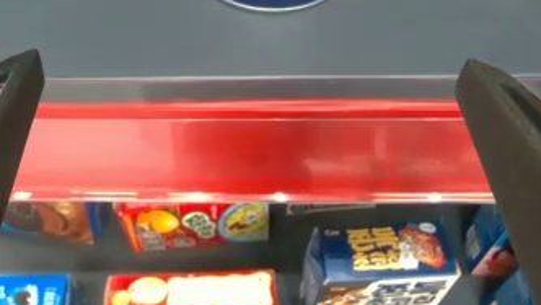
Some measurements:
**Please determine how far apart the surface at (x=129, y=134) and the surface at (x=44, y=26) are. (in centimetres) Round it.**
They're about 6cm apart.

**the depth at the surface at (x=136, y=131)? (in centimetres) Round it.**
Looks like 19cm.

**Depth-wise, the surface at (x=44, y=26) or the surface at (x=540, y=198): which comes first?**
The surface at (x=540, y=198) is in front.

**I'd like to know the distance between the surface at (x=238, y=159) and the surface at (x=136, y=131). (in centimetres) Round it.**
I'd say 4cm.

**Camera-to-surface at (x=238, y=159) range? (in centimetres) Round it.**
Somewhere near 20cm.

